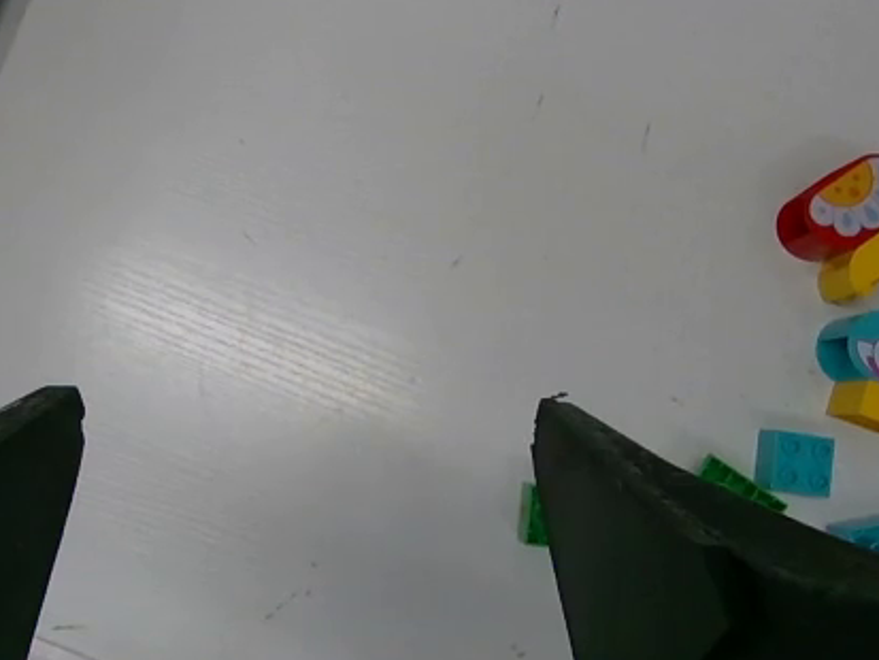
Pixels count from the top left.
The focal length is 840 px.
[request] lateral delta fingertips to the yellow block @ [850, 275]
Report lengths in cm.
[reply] Right 27 centimeters
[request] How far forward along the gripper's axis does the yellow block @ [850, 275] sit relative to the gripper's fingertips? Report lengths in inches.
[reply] 8 inches
